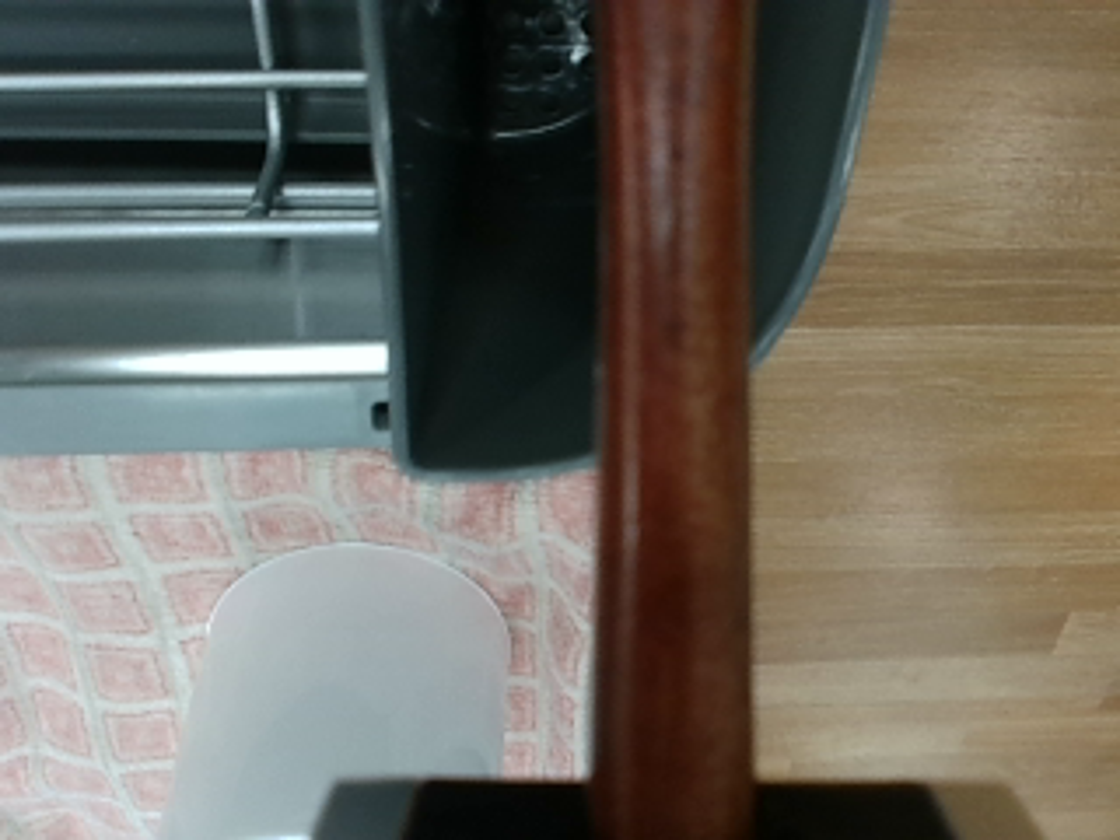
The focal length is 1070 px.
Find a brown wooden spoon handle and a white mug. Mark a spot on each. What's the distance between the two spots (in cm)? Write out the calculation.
Brown wooden spoon handle: at (663, 421), depth ≈ 7.7 cm
White mug: at (351, 684), depth ≈ 21.7 cm
Difference across the image ≈ 7.4 cm
Depth difference = 21.7 - 7.7 = 14.0 cm
Distance = √(difference across the image² + depth difference²) = √(7.4² + 14.0²) = 15.8 cm
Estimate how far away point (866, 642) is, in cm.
42.5
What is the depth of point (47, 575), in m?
0.237
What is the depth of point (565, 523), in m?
0.213
